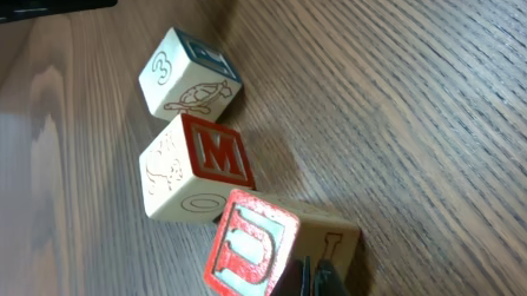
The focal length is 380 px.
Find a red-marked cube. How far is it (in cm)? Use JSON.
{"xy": [192, 160], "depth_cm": 13.4}
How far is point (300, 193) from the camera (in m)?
0.138
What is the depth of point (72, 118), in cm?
30.3
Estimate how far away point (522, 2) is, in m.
0.105
